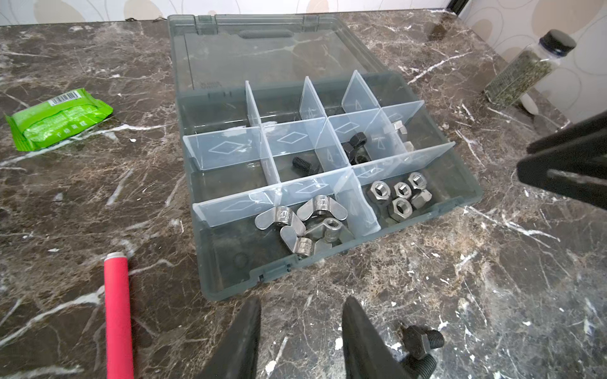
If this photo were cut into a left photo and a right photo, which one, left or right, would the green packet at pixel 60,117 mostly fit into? Left
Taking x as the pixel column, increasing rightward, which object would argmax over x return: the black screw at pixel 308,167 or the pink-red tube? The black screw
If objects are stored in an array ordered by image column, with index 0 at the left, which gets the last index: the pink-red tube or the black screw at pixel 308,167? The black screw
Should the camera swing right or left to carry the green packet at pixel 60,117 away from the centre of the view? Right
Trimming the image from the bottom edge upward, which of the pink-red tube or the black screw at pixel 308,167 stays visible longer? The black screw
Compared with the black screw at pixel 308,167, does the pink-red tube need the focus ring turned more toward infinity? No
